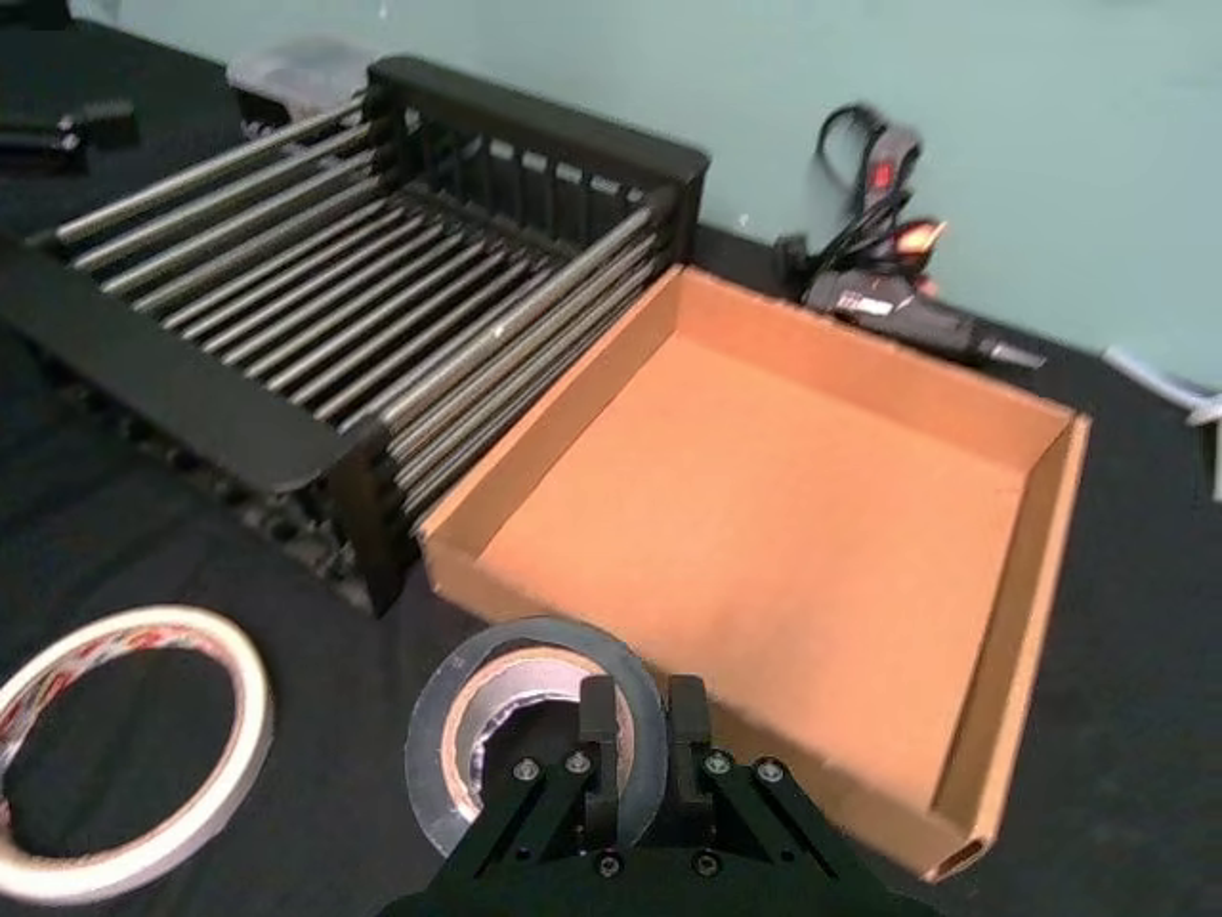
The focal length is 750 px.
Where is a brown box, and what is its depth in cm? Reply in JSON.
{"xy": [812, 514], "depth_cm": 32.9}
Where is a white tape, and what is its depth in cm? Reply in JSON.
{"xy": [41, 879], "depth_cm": 21.2}
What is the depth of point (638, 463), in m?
0.344
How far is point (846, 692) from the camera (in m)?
0.273
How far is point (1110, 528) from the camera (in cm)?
33.2
